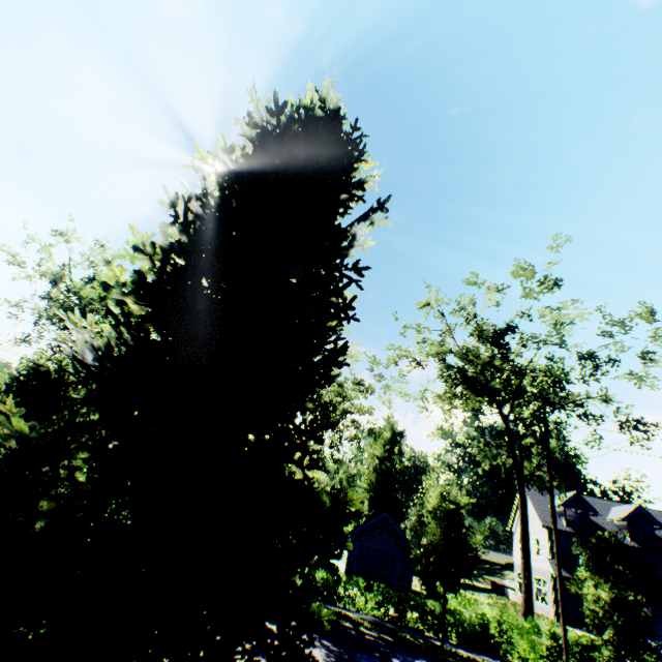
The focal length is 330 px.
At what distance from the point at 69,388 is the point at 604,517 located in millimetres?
44430

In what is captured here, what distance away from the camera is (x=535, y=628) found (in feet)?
56.6

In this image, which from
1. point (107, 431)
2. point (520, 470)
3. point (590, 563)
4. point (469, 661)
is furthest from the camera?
point (520, 470)

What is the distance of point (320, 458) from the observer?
80.1ft

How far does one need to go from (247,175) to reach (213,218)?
114 cm

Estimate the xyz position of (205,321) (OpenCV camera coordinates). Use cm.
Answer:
(-190, -15, 500)

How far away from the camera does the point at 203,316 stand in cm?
496

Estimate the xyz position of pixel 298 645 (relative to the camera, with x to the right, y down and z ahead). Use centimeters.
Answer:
(-44, 430, 452)

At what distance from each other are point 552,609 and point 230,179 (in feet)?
130

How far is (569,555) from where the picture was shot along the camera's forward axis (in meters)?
29.3

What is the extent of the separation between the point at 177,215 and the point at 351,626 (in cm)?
1826

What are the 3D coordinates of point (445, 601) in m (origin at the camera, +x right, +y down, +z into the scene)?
(5.43, 12.84, 15.71)

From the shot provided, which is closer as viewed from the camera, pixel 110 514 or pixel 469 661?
pixel 110 514

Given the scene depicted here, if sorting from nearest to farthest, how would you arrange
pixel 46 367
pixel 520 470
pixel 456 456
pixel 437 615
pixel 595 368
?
pixel 46 367 < pixel 437 615 < pixel 595 368 < pixel 520 470 < pixel 456 456

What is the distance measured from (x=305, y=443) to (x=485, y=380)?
21.2m

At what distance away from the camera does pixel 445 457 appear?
78125mm

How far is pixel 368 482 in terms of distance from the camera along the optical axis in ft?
208

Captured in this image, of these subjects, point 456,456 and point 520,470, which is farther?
point 456,456

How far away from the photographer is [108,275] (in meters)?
5.83

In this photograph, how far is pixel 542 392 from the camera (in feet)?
61.5

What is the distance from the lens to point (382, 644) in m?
13.9

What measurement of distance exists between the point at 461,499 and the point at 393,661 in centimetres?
721
